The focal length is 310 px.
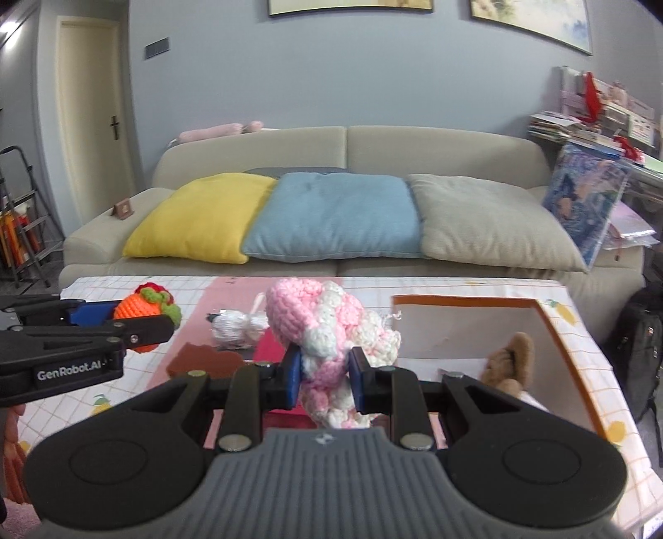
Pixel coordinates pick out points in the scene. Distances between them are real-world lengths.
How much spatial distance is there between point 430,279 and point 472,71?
4.077ft

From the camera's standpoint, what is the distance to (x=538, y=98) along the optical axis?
1.139 m

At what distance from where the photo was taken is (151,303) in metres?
0.180

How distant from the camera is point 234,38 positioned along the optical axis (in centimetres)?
117.4

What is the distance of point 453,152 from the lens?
119.9 centimetres

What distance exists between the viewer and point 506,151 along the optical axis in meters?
1.163

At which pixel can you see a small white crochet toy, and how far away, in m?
(234, 330), 0.462 m

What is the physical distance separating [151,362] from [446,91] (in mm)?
1570

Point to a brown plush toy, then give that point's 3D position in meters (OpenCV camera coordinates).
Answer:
(512,359), at (0.207, 0.089, 0.296)

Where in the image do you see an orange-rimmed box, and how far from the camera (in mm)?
(551,328), 317 mm

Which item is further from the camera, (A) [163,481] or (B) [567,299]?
(B) [567,299]

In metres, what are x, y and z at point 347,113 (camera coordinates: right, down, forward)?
(0.099, -0.798, 1.344)

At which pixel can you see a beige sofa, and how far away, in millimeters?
[414, 145], 1219 millimeters

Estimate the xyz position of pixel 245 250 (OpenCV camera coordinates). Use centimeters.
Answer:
(-19.4, -7.0, 71.9)

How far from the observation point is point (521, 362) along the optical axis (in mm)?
272

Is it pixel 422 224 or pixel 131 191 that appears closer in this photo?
pixel 422 224

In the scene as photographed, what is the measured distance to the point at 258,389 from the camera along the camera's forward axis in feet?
0.268

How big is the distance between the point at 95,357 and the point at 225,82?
165.1 cm

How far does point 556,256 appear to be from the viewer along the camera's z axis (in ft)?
1.965

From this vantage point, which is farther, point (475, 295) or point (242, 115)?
point (242, 115)

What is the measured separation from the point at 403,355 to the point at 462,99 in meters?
1.379
